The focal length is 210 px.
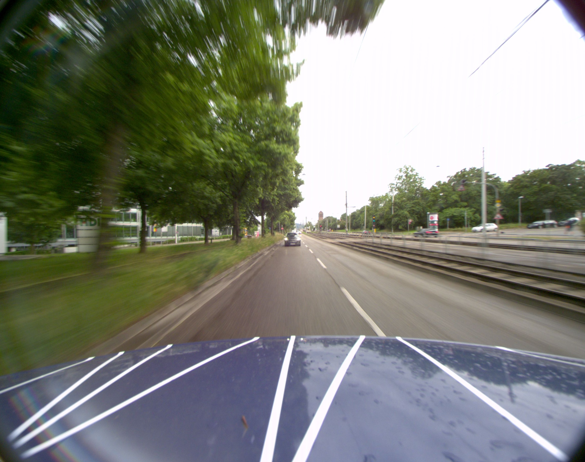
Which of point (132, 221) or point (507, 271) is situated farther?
point (132, 221)

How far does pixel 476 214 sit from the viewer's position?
43.3 metres

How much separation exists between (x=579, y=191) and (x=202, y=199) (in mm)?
67027

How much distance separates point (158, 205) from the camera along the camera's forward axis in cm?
1453

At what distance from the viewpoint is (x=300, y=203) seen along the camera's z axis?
2577cm

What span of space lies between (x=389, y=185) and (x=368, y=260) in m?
62.8

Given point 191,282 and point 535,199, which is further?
point 535,199

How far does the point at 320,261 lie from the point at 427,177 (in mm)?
63579

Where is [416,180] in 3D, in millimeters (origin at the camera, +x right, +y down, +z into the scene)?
(34840, -14844, 58001)

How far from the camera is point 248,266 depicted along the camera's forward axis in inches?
366

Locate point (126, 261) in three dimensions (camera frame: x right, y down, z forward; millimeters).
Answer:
(-3793, 640, 4665)

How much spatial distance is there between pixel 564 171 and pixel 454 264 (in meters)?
59.9

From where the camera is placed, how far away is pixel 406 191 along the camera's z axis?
65.8 meters

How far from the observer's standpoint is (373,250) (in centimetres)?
1414

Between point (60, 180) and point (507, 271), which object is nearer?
point (507, 271)

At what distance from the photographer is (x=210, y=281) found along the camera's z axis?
213 inches

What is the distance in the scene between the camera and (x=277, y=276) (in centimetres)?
771

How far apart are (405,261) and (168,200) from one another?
15738mm

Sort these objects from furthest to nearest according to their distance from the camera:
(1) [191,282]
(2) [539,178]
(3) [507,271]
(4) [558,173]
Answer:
(2) [539,178]
(4) [558,173]
(3) [507,271]
(1) [191,282]

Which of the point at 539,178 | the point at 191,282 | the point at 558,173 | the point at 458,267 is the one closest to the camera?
the point at 191,282

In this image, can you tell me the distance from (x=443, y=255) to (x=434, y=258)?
1.07 m

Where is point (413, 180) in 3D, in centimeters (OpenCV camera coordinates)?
(3388, -1498, 5805)

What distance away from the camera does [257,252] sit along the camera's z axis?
42.8ft
